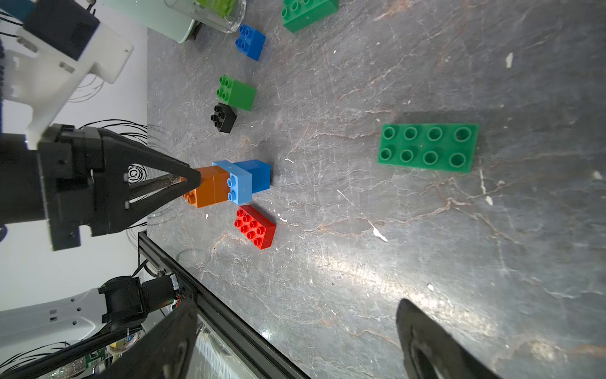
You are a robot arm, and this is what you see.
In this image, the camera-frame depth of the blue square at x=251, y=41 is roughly 286 mm.
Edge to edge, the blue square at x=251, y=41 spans 36 mm.
